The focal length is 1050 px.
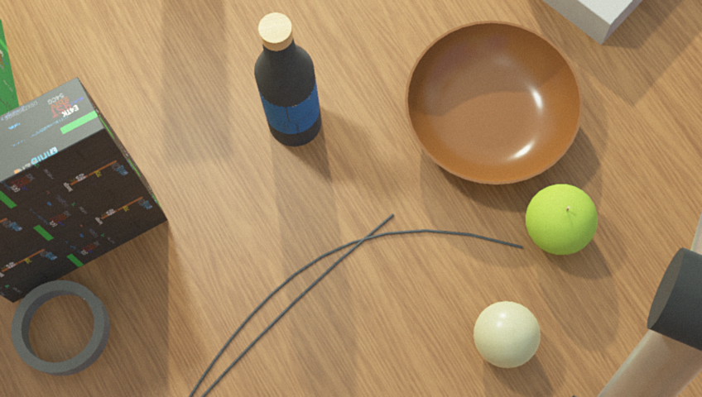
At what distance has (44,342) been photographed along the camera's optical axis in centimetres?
110.7

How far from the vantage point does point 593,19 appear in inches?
45.66

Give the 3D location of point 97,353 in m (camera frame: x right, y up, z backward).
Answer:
(-0.263, -0.161, -1.089)

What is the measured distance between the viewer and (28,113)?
887 millimetres

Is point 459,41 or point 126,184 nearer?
point 126,184

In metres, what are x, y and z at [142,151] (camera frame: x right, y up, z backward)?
(-0.232, 0.052, -1.168)

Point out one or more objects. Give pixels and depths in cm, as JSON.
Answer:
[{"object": "ball", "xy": [507, 334], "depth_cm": 103.0}, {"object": "bowl", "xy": [493, 102], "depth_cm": 117.0}]

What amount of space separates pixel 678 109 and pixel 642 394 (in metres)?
0.461

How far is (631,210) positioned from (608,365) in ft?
0.560

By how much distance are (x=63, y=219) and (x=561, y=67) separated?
1.803 feet

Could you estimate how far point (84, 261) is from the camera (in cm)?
112.3

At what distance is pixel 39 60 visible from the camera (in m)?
1.205

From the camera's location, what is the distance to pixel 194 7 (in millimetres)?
1221

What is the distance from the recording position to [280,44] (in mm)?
954

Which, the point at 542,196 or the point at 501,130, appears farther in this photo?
the point at 501,130

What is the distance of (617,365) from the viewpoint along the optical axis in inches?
42.64

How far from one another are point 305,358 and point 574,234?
305 mm

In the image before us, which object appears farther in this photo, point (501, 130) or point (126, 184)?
point (501, 130)
